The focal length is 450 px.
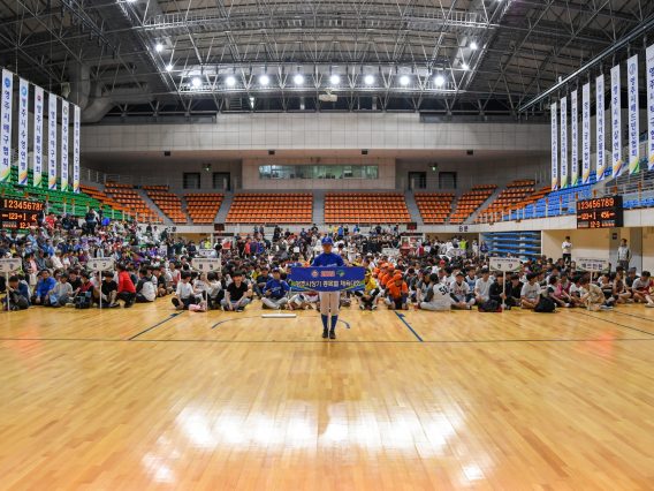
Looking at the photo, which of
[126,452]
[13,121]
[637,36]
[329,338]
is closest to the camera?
[126,452]

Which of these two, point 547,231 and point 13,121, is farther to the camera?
point 13,121

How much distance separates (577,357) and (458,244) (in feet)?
63.3

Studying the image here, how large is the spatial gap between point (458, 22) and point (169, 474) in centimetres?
2495

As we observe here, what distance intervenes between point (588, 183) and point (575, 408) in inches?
1030

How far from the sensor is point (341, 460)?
3.49 meters

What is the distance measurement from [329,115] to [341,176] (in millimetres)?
7019

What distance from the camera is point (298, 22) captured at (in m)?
24.8

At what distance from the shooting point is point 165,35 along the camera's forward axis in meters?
24.9

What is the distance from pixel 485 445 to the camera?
147 inches

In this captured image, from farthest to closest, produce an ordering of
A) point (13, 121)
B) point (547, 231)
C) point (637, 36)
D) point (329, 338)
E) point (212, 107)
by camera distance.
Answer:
point (212, 107) → point (13, 121) → point (547, 231) → point (637, 36) → point (329, 338)

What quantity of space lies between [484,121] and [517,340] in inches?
1197

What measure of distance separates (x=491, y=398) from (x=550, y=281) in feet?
27.9

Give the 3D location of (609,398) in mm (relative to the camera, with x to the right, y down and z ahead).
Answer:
(3021, 1631, 4848)

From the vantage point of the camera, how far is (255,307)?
1206 centimetres

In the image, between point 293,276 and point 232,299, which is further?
point 232,299

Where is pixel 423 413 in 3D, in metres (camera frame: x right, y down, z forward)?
(0.94, 1.64, 4.43)

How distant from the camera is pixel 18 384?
5.22 meters

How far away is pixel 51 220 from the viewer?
63.1 feet

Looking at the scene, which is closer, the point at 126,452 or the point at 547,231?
the point at 126,452

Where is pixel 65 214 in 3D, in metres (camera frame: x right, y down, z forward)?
(-13.15, -1.53, 22.47)

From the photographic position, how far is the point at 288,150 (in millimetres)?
35251

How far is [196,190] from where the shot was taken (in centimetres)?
4004
